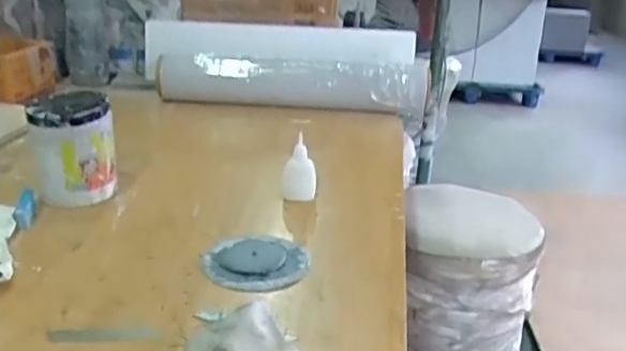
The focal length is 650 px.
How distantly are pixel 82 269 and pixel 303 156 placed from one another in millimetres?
305

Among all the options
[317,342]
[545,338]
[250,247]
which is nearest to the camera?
[317,342]

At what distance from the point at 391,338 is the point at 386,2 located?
1.80 metres

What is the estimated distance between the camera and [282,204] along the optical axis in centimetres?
84.4

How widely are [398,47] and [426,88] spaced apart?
0.554 ft

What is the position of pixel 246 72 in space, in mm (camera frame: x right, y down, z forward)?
(-125, -193, 1205)

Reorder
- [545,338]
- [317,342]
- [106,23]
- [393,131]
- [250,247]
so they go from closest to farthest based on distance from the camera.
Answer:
[317,342], [250,247], [393,131], [106,23], [545,338]

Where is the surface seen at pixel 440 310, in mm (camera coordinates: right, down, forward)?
(223, 238, 1134)

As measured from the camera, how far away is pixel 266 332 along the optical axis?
566mm

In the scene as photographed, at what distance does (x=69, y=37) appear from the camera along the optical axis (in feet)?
4.26

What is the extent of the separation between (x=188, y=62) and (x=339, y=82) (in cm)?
30.2

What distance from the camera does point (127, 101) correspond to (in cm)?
122.1

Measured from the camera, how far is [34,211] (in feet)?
2.54

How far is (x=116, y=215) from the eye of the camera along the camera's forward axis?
2.575ft

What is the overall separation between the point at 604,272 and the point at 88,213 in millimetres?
1464

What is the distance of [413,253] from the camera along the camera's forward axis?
110.0 cm

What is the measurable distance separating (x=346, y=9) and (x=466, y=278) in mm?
932

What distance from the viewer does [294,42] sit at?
1367 millimetres

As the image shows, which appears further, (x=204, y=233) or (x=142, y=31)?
(x=142, y=31)

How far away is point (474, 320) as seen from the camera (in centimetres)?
113.0

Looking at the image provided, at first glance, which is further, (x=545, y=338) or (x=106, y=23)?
(x=545, y=338)

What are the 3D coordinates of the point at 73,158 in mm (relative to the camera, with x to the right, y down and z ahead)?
(-294, -20, 794)

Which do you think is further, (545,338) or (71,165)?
(545,338)
